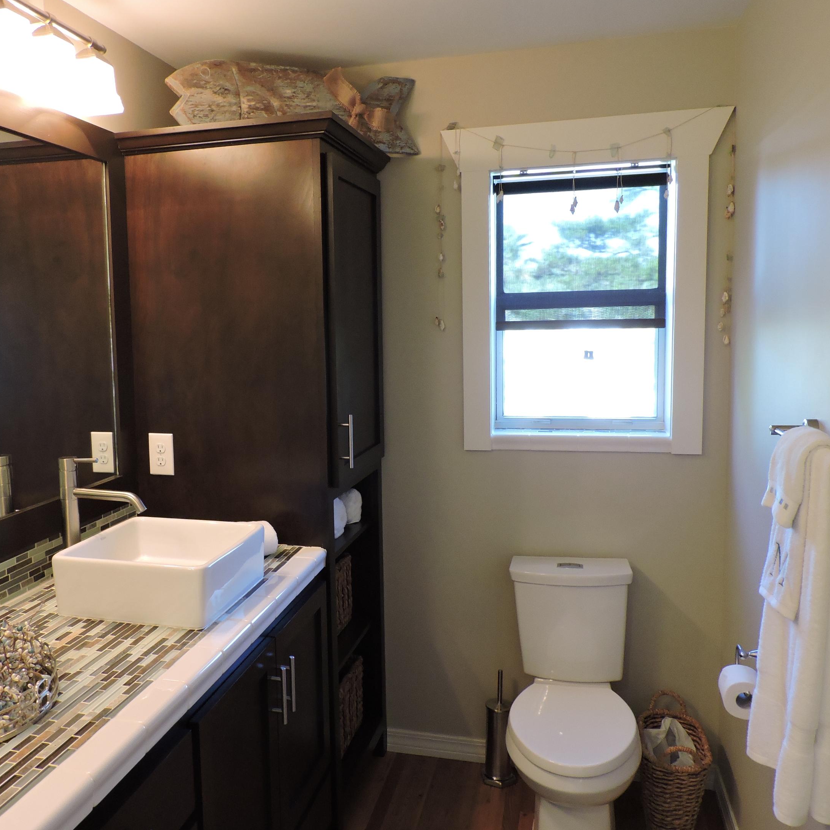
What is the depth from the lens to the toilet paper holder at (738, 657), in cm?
197.0
